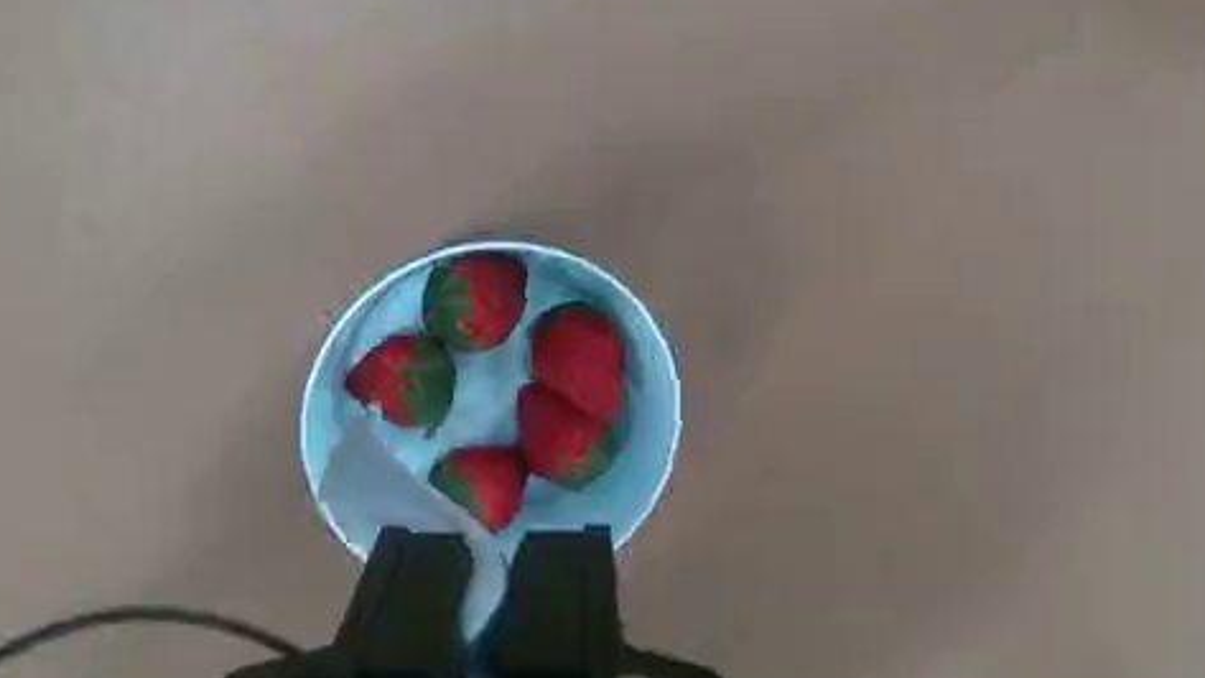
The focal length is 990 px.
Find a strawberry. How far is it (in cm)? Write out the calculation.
Location: (475, 307)
Edges: (424, 302), (523, 302)
Apparent size = 523 - 424 = 99 px
Real size ≈ 3.2 cm
Depth = focal length · real size / apparent size = 990 · 3.2 / 99 = 32.0 cm
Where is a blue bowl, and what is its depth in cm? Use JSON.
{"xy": [620, 498], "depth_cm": 33.0}
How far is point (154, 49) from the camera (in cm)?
31.5
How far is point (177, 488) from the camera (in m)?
0.34
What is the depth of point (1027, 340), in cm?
38.9
